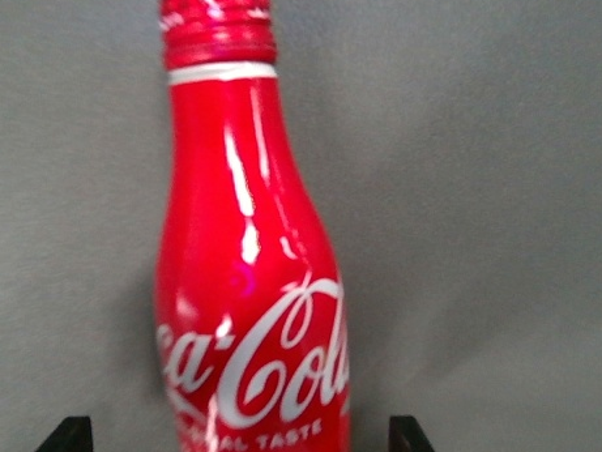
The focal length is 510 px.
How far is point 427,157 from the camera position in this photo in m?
0.16

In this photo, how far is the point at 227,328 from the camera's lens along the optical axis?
11.1cm

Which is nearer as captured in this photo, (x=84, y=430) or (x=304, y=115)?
(x=84, y=430)

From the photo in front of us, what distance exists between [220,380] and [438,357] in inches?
3.50

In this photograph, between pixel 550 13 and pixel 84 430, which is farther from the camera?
pixel 550 13

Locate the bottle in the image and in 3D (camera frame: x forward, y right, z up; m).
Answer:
(248,306), at (0.111, -0.012, -0.018)

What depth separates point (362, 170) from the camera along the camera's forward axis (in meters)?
0.16

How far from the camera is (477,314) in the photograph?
6.80 inches

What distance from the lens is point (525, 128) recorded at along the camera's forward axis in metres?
0.16

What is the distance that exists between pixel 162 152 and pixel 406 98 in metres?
0.07

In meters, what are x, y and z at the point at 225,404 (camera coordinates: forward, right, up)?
(0.115, -0.018, -0.042)

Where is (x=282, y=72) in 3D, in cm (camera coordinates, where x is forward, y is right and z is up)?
(14.8, -0.6, 4.4)

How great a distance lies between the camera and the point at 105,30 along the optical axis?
0.453 feet

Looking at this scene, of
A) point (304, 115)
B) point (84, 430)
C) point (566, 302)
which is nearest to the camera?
point (84, 430)

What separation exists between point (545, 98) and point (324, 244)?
0.09 metres

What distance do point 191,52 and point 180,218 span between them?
3.7 centimetres

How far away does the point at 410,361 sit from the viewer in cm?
17.2

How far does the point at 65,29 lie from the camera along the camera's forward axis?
13.6 cm
